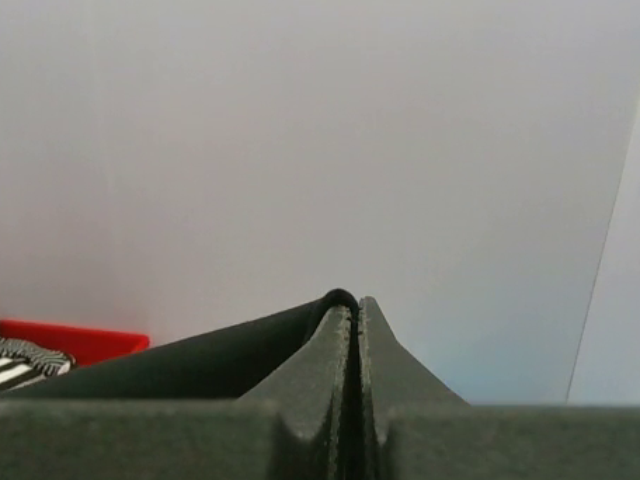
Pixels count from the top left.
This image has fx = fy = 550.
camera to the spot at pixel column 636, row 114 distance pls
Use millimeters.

745

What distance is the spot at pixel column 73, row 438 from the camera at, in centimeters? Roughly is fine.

3

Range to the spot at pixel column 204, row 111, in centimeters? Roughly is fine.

88

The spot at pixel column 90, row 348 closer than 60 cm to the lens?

No

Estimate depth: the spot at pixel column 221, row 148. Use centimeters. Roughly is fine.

89

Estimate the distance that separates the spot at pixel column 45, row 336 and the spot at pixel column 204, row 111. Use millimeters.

559

